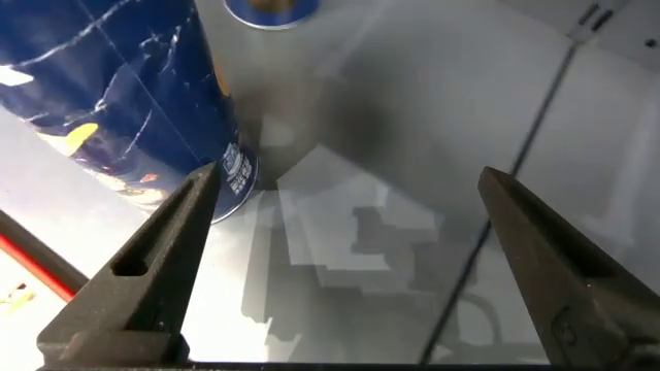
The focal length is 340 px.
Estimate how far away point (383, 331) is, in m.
0.169
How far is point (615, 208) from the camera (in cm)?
20.0
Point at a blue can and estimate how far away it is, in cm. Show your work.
Position in the image: (278, 15)
Edges: (233, 14), (309, 14)
Apparent size = 309 - 233 = 76 px
Physical size ≈ 5.1 cm
Depth = focal length · physical size / apparent size = 340 · 5.1 / 76 = 22.8 cm
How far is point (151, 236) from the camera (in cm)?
8.9
